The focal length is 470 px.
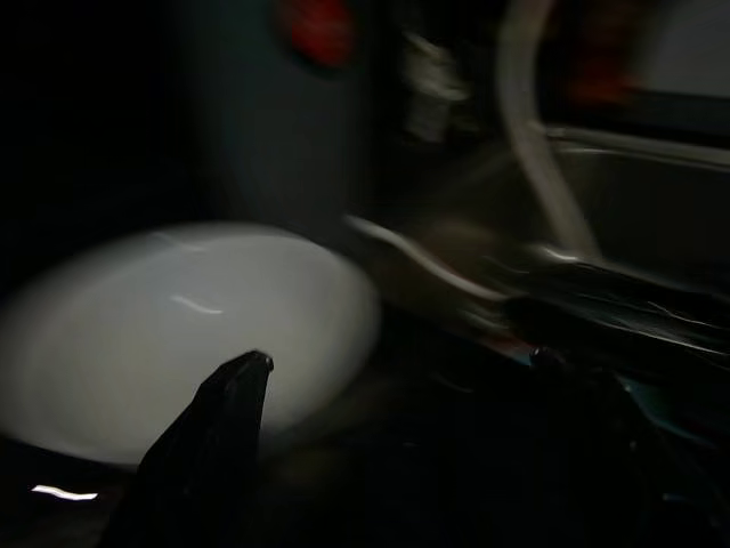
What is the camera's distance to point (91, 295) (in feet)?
0.72

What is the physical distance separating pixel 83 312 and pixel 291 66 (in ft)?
0.55

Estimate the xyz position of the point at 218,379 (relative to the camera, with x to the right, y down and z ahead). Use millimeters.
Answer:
(-31, 21, 94)

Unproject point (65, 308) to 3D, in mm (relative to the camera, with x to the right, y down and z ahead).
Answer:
(-140, 16, 212)

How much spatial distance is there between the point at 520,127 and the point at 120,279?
0.34 m

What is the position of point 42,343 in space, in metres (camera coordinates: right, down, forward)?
(-0.141, 0.030, 0.198)

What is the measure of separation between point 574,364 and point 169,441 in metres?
0.08

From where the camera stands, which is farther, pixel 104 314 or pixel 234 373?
pixel 104 314

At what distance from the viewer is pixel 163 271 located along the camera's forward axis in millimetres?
241

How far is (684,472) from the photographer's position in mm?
67

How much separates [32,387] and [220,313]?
0.274ft

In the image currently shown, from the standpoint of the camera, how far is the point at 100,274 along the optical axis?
0.23 meters

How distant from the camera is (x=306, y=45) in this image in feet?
0.85

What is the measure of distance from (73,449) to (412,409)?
0.461 feet

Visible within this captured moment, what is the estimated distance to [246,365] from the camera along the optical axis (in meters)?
0.10

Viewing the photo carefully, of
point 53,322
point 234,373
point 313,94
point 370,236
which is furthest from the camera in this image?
point 370,236

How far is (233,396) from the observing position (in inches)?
3.45

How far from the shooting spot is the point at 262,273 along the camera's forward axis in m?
0.25

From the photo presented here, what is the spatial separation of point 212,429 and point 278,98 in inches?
9.02

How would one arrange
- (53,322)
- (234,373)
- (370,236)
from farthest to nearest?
(370,236) → (53,322) → (234,373)

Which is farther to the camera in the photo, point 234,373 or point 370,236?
point 370,236

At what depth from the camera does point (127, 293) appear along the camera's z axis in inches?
9.01
